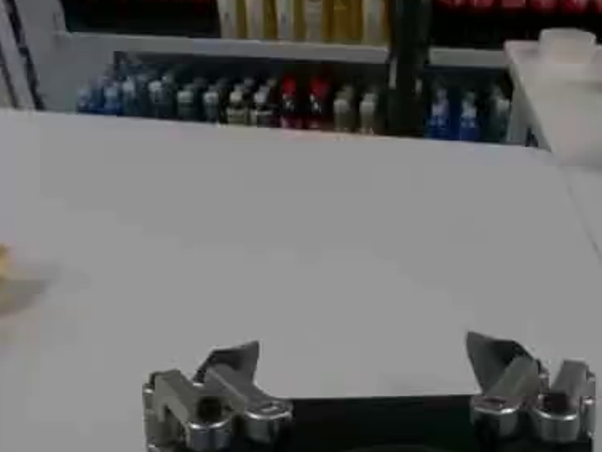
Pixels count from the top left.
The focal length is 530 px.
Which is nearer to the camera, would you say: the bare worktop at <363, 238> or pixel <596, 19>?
bare worktop at <363, 238>
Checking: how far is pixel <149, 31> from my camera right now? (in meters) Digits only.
1.410
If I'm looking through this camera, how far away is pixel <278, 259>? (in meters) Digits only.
0.420
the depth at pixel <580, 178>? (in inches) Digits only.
20.9
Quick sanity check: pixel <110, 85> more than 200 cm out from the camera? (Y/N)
N.
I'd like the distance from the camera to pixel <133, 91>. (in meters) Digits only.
1.492
